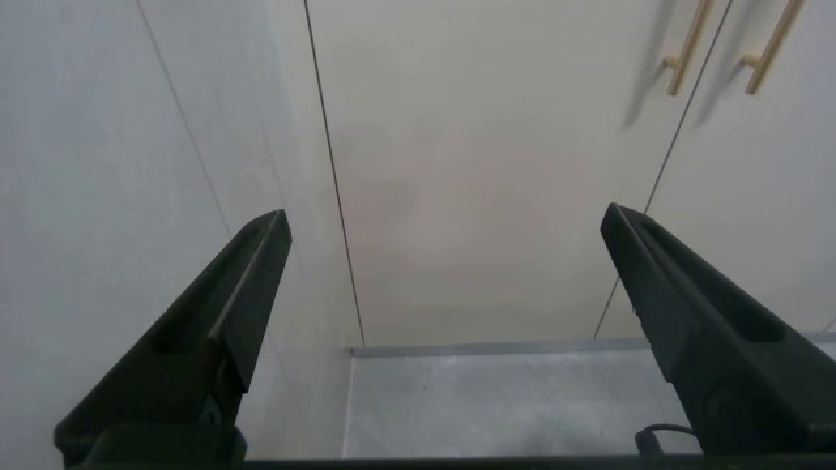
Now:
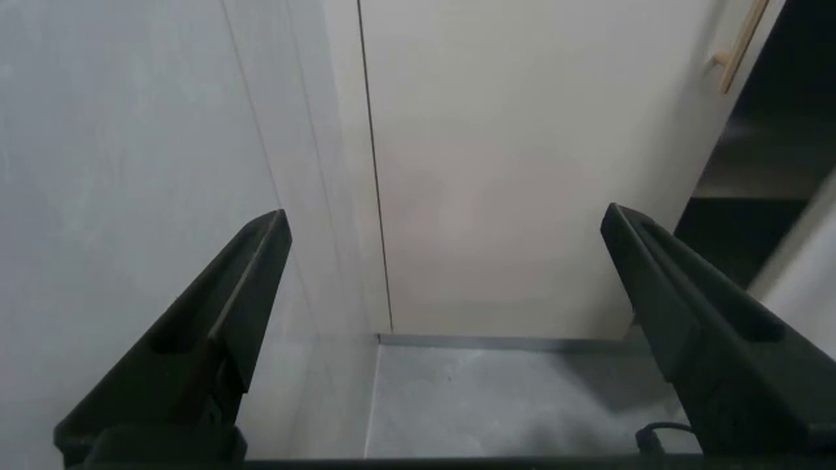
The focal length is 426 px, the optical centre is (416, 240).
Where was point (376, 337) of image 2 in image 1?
[348, 351]
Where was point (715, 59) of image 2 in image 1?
[666, 61]
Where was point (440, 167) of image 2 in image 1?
[402, 175]
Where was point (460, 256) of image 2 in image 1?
[428, 264]
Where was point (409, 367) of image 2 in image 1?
[383, 378]
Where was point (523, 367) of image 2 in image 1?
[498, 371]
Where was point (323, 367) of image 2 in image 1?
[286, 388]
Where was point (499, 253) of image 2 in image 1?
[467, 259]
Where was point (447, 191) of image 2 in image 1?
[410, 198]
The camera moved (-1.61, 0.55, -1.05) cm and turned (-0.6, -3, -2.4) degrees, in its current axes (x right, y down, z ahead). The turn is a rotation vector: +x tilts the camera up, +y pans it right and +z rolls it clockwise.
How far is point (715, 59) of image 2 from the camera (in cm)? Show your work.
Same point in image 1: (666, 61)
Lens distortion: small
With the camera's turn undone = (666, 61) rotated by (0.6, 3, 2.4) degrees = (706, 61)
Shift in x = 706 - 715 = -9 px, too small to triangulate
Estimated depth ~ 42.1 cm
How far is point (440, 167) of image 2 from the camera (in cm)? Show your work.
Same point in image 1: (402, 175)
Lens distortion: small
With the camera's turn undone = (402, 175) rotated by (0.6, 3, 2.4) degrees = (427, 170)
Shift in x = 427 - 440 = -13 px
Pixels from centre = 427 - 416 = 11 px
Depth = (focal length * move right - pixels from centre * move ahead) / shift = (426 * (-1.61) - 11 * (-1.05)) / (-13) = (-685.86 - (-11.55)) / (-13) = -674.31 / (-13) = 51.9 cm
